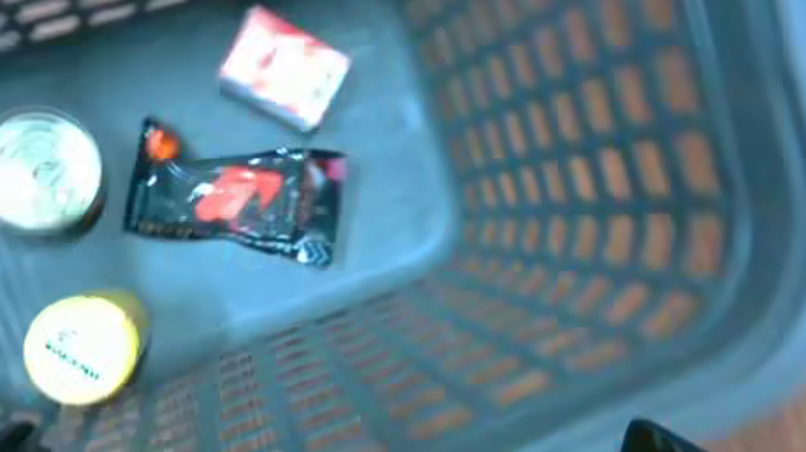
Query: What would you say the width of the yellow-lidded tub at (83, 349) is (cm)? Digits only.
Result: 6.2
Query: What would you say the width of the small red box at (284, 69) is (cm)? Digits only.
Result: 7.4
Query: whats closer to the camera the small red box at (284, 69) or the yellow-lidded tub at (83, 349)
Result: yellow-lidded tub
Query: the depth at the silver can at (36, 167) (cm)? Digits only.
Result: 35.0
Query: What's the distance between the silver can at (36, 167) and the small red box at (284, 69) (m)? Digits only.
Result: 0.168
